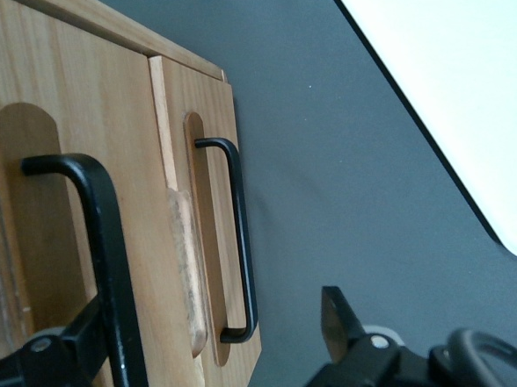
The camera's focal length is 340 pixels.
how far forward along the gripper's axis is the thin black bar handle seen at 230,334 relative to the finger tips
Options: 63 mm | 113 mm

113 mm

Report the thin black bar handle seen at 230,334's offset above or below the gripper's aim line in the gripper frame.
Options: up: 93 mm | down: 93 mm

down: 93 mm

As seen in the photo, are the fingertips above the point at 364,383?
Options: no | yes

yes

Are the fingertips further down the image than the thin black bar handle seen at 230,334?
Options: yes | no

no

